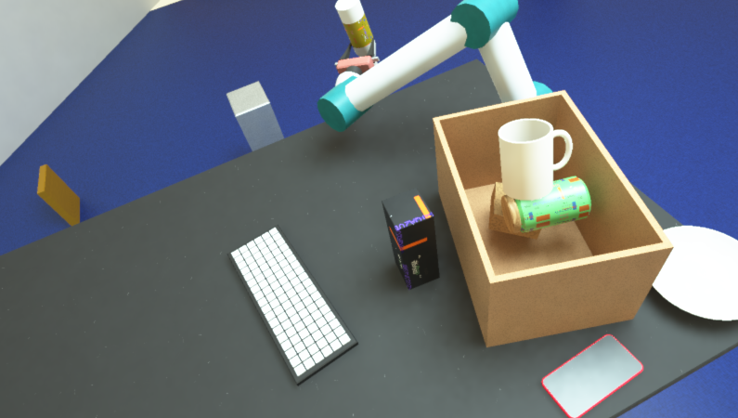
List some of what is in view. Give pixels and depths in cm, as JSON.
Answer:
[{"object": "box", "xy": [412, 237], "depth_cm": 79.3}, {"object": "jar", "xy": [548, 207], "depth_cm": 79.1}, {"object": "bottle", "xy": [356, 24], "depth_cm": 114.5}, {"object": "phone", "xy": [591, 376], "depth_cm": 74.6}]

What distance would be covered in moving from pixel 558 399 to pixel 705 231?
16.91 inches

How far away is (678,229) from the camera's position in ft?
2.81

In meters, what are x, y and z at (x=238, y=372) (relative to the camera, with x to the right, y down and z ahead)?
(-0.244, 0.304, 0.865)

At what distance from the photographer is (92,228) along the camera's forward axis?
1184mm

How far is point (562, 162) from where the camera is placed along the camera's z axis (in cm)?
79.7

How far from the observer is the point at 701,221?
76.66 inches

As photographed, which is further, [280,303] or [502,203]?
[280,303]

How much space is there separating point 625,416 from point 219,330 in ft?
4.52

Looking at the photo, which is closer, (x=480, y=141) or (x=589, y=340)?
(x=589, y=340)

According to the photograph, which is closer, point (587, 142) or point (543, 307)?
point (543, 307)

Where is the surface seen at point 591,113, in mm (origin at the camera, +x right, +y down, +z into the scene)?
(1208, -516, 2475)

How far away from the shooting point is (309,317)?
2.933 feet

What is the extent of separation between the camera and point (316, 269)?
98.3 cm

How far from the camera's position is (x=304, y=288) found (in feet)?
3.08

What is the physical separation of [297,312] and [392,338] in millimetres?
195

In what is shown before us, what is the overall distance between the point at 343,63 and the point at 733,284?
36.79 inches

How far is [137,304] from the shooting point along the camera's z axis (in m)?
1.00
